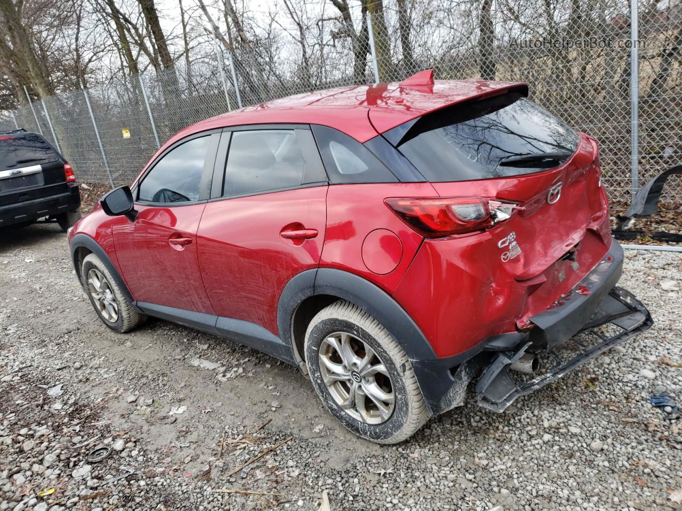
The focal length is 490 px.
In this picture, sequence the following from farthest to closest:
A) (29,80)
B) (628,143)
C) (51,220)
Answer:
(29,80) > (51,220) > (628,143)

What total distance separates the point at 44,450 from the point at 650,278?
4.37 meters

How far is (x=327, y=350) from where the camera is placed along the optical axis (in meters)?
2.50

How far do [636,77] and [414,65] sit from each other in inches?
100

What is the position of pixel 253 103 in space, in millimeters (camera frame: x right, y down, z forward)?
(-1435, -2505, 8016)

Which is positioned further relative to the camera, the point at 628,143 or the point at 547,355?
the point at 628,143

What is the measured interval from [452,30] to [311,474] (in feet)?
17.7

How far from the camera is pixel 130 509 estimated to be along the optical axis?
228cm

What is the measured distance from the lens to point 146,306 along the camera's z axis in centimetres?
379

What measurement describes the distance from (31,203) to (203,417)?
6.47 metres

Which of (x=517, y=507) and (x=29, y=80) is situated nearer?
(x=517, y=507)

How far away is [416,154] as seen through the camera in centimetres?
208

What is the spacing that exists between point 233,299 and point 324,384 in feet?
2.53

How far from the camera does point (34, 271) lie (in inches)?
257

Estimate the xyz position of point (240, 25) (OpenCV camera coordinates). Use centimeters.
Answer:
(-246, -560, 1184)

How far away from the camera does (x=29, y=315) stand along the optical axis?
491 centimetres

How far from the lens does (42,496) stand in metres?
2.42

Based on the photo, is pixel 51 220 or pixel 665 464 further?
pixel 51 220

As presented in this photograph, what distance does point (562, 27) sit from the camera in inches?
209

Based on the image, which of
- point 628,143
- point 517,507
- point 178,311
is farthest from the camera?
point 628,143

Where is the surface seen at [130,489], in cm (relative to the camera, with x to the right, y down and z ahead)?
(-104, 115, 240)

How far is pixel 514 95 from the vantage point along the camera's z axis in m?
2.64

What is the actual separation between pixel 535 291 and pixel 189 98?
8621mm
